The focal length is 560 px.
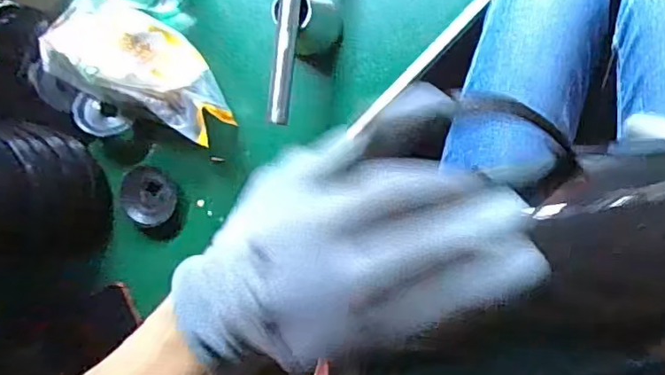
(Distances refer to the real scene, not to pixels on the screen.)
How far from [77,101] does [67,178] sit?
77mm

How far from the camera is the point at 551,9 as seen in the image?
429 mm

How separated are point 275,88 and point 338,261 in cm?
33.0

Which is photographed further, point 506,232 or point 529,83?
point 529,83

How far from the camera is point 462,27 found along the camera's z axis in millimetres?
513

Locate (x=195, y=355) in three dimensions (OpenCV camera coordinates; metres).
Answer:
(-0.059, 0.075, 0.273)

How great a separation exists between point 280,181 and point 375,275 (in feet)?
0.18

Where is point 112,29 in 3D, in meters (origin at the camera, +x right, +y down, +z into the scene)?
(-0.209, -0.156, 0.607)

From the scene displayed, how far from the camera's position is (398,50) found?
55.9 cm

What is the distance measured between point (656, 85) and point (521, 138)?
0.22m

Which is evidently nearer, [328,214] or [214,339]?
[328,214]

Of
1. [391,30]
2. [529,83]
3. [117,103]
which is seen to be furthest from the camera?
[117,103]

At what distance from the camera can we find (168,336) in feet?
0.91

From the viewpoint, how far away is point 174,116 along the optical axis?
56.6 cm

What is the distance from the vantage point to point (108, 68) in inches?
22.68

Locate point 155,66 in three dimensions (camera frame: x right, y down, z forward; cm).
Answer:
(-15.8, -11.3, 56.8)

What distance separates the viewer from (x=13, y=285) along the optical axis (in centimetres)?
63.8

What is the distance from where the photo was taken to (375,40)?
56.0cm

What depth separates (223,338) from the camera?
26.7 cm

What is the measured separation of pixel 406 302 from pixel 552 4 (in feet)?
1.08

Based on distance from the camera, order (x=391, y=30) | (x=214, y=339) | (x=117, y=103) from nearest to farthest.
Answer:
(x=214, y=339)
(x=391, y=30)
(x=117, y=103)

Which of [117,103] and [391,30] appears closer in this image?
[391,30]

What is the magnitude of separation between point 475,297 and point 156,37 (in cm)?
48.1
